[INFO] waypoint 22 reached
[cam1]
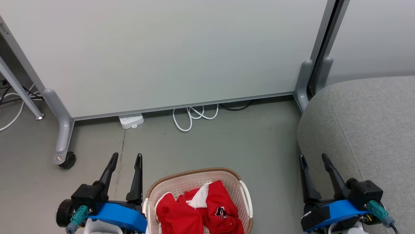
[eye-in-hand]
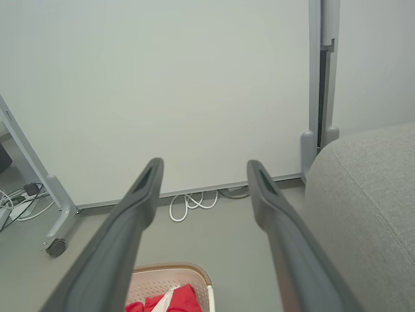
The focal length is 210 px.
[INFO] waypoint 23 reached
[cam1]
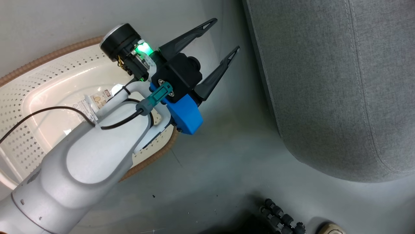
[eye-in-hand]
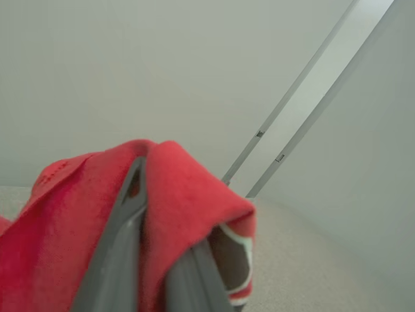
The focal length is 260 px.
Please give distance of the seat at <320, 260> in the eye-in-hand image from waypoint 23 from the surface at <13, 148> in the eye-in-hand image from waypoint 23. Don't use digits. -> twenty-eight inches
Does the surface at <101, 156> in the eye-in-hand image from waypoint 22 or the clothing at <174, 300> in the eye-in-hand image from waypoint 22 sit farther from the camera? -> the surface at <101, 156> in the eye-in-hand image from waypoint 22
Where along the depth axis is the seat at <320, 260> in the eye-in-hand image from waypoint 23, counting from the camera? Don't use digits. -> twenty-five inches
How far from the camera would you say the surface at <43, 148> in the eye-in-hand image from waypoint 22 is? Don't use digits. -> twenty-nine inches
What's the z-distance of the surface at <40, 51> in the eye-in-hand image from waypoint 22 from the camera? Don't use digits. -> twenty-three inches
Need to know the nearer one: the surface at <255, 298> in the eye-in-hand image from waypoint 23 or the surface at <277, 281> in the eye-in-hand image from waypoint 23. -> the surface at <255, 298> in the eye-in-hand image from waypoint 23
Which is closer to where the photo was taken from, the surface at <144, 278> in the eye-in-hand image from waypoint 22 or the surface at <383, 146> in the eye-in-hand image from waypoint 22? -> the surface at <383, 146> in the eye-in-hand image from waypoint 22
